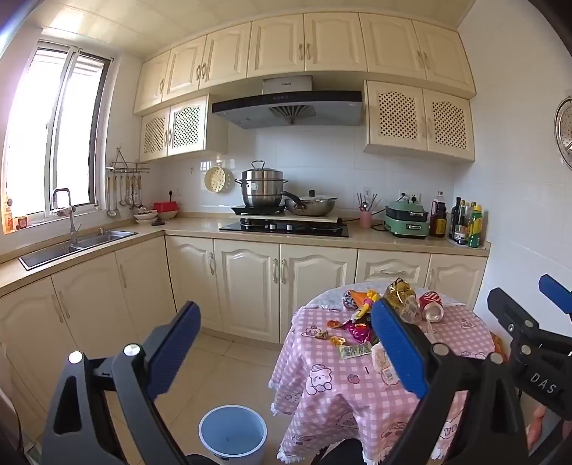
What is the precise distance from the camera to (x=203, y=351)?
131.4 centimetres

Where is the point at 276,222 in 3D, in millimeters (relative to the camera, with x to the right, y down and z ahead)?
(-57, -60, 1345)

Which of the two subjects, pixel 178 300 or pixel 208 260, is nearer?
pixel 208 260

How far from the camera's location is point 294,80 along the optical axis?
1187mm

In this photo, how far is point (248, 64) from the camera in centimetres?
118.1

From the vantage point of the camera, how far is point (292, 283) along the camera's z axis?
1.225 metres

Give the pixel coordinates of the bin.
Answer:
(232, 436)

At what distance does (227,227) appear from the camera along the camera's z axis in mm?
1404

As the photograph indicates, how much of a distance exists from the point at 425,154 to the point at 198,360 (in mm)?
2009

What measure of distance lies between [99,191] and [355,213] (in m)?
2.032

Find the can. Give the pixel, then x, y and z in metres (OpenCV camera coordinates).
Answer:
[432, 305], at (0.402, 0.196, 0.502)

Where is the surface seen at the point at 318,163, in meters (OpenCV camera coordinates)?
(0.238, -0.512, 1.626)

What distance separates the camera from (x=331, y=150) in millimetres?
1586

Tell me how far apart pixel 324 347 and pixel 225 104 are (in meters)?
1.357

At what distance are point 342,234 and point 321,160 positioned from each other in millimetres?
663

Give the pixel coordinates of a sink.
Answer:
(77,244)

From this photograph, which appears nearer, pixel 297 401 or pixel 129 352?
pixel 129 352

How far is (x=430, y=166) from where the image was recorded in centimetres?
141.6

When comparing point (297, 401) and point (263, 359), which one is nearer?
point (297, 401)

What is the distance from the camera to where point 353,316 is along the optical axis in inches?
20.07
